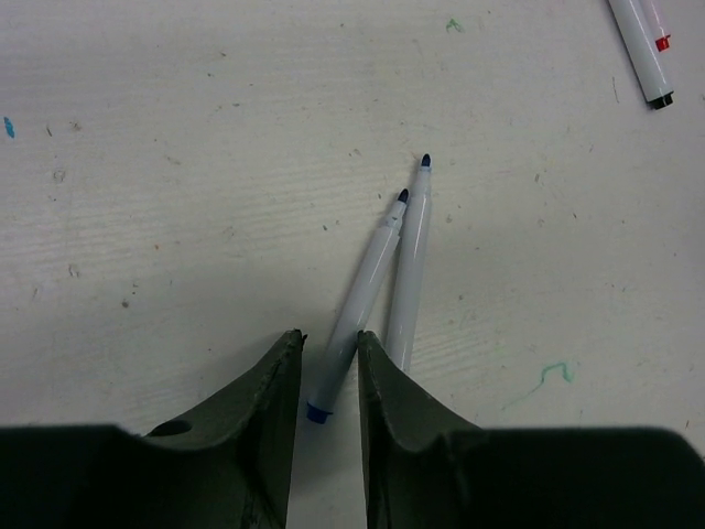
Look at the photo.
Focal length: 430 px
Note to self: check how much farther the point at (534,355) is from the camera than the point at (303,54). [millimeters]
23 mm.
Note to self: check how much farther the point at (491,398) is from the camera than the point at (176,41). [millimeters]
29 mm.
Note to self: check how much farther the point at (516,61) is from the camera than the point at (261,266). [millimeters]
26 mm.
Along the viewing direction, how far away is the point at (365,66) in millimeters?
159 mm.
